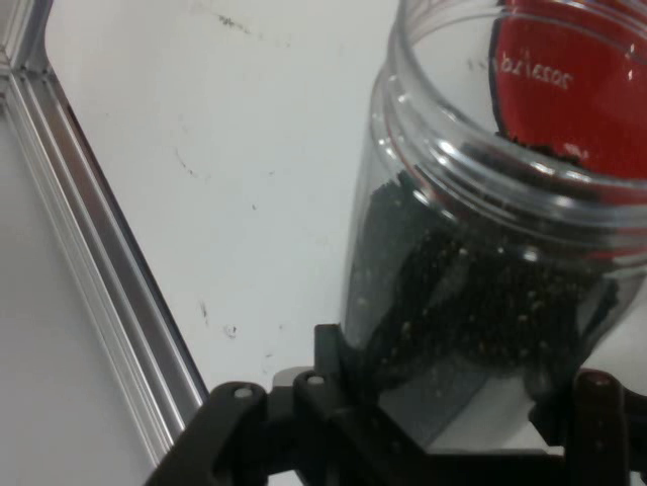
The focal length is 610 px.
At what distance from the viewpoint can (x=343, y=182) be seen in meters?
0.37

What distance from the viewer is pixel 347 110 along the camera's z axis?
0.36 metres

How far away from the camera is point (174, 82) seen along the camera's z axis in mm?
492

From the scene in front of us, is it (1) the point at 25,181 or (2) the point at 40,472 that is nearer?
(2) the point at 40,472

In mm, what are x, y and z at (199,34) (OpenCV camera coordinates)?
(-94, -157, 466)

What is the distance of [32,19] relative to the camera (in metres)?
0.78

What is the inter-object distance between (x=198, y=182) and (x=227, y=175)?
0.125 feet

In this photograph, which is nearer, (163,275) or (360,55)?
(360,55)

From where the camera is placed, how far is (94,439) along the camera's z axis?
605 millimetres

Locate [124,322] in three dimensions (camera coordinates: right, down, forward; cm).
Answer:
(-20.8, 8.3, 64.2)

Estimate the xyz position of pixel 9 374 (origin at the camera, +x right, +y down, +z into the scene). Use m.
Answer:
(-0.309, 0.129, 0.608)

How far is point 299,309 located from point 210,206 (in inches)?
4.67

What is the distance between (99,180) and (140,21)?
292mm

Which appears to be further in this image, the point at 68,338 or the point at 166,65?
the point at 68,338

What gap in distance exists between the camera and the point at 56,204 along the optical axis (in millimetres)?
730

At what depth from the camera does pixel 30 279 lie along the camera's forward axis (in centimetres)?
68.8

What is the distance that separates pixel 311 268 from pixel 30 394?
1.236ft

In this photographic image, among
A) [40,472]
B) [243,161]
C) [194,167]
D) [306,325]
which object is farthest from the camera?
[40,472]

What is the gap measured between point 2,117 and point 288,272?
0.62 meters

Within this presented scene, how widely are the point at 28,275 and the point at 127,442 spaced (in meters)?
0.22

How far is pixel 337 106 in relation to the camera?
0.37 m

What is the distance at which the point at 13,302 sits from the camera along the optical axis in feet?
2.17

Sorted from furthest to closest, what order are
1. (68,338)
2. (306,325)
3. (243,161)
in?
1. (68,338)
2. (243,161)
3. (306,325)
